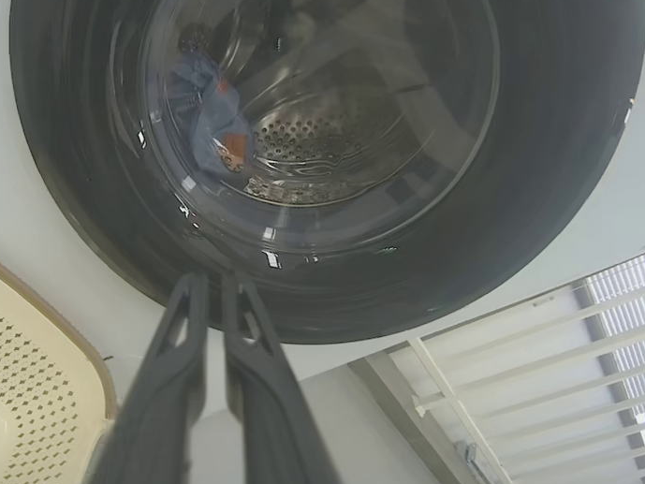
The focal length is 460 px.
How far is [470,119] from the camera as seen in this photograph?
398mm

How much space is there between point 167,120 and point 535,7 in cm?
29.8

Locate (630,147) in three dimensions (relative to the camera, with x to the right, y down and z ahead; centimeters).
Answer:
(24.6, -7.8, 41.2)

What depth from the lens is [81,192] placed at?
35.3cm

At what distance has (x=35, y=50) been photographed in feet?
0.942

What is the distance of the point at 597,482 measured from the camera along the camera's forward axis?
1.623 meters

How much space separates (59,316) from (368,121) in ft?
1.157

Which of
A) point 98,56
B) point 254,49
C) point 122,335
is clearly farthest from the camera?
point 122,335

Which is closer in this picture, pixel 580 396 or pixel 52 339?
pixel 52 339

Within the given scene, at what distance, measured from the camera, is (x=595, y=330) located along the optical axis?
4.693ft

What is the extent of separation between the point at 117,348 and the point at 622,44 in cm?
53.5

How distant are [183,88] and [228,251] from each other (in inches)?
6.38

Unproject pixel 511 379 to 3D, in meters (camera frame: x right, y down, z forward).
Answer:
(0.538, 0.398, 1.492)

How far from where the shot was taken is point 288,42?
0.388 metres

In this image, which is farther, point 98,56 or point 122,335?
point 122,335

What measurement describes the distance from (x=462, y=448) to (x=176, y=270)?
57.85 inches

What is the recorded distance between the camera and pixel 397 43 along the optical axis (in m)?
0.381

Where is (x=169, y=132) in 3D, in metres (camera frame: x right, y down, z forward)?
(-0.141, -0.102, 0.400)

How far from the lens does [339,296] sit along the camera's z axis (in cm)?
44.6

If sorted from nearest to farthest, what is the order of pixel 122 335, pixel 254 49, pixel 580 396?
1. pixel 254 49
2. pixel 122 335
3. pixel 580 396

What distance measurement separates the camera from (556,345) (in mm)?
1451

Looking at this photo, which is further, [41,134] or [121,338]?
[121,338]

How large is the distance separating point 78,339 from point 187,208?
0.176 meters
